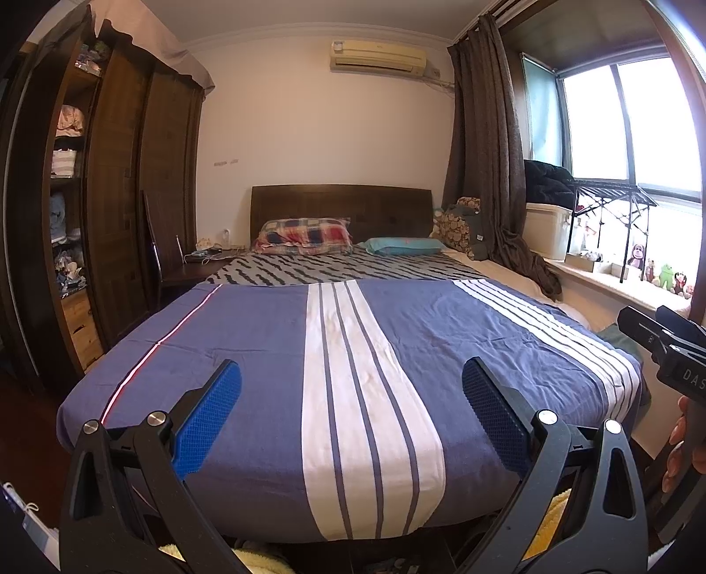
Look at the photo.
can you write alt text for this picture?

a bedroom with a blue and white striped cover spread over the bed, seen between two black gripper fingers.

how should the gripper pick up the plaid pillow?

pinch a soft edge and lift

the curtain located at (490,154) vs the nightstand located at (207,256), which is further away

the nightstand

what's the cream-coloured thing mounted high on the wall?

an air conditioner

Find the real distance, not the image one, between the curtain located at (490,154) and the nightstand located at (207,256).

roughly 6.9 ft

